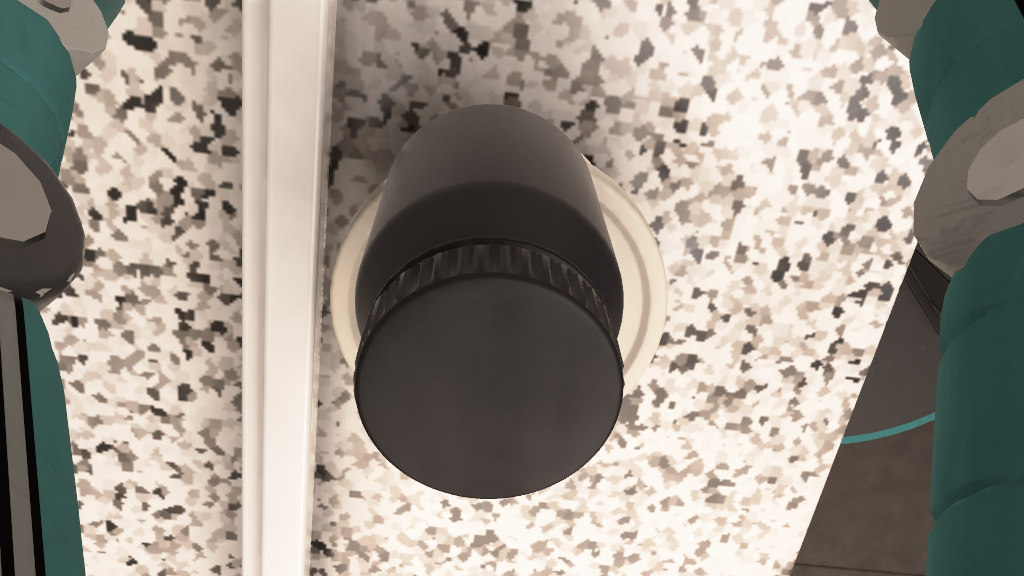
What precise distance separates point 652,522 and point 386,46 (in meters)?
0.21

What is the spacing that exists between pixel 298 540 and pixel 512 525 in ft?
0.31

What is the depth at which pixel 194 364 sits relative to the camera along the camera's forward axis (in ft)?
1.02

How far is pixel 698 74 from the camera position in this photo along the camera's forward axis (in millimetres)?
268

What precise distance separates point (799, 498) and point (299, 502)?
19.5 cm

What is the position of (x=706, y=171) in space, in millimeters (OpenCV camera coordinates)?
(63, -38, 283)

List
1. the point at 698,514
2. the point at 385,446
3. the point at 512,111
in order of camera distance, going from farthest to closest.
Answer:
the point at 698,514, the point at 512,111, the point at 385,446

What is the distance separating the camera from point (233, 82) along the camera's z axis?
26.6 centimetres

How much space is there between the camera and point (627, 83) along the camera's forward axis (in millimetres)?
269

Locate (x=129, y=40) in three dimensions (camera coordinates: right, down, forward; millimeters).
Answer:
(-115, -74, 260)

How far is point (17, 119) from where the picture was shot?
69 mm

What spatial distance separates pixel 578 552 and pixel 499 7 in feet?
0.71

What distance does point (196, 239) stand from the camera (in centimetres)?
29.0

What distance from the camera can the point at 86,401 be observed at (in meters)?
0.32

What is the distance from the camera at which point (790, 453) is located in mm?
336

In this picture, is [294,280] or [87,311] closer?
[294,280]

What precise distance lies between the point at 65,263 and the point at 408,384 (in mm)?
85

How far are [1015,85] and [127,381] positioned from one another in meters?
0.31

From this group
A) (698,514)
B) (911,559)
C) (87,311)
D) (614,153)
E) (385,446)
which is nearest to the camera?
(385,446)

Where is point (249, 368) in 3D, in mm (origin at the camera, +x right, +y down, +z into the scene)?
(-80, 25, 266)

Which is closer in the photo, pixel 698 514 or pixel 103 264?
pixel 103 264

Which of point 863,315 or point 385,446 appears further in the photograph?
point 863,315

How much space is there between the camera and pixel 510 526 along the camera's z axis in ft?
1.15
